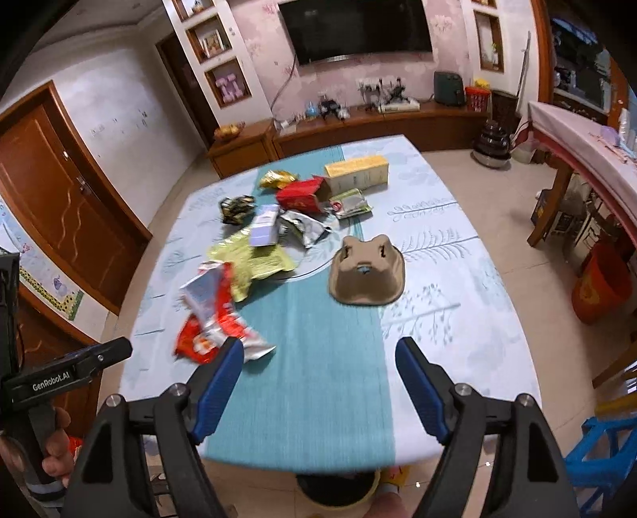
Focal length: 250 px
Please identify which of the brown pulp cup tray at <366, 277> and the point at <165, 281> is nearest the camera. The brown pulp cup tray at <366, 277>
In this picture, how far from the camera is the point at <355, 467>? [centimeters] 19.2 cm
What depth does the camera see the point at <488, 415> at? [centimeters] 5.9 cm
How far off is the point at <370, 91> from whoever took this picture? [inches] 60.4 in
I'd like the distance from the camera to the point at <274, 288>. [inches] 13.8 in
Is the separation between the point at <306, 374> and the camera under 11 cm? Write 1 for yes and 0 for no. 0
